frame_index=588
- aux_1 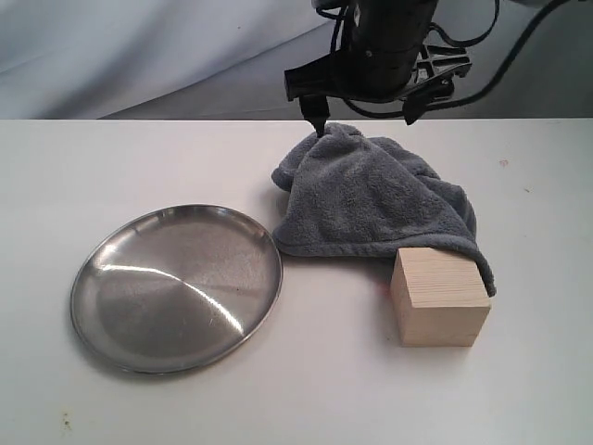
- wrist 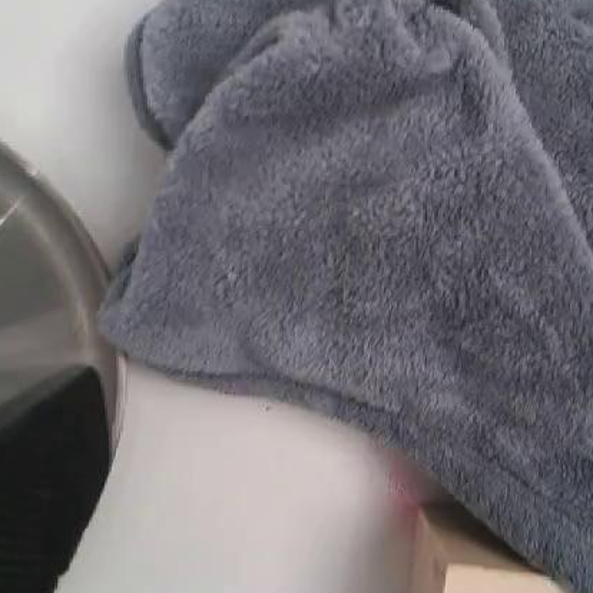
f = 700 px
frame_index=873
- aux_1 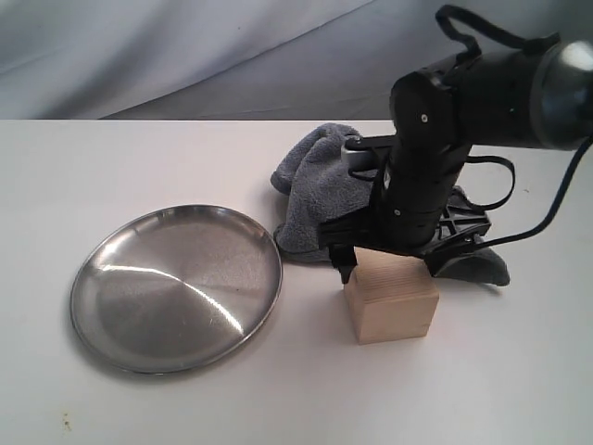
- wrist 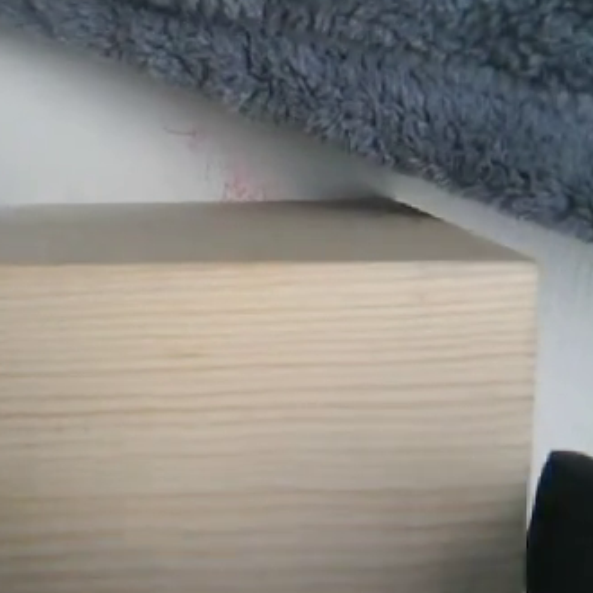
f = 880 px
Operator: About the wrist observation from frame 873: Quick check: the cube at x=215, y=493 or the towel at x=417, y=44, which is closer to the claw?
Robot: cube
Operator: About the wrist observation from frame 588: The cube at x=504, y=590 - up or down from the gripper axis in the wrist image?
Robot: down
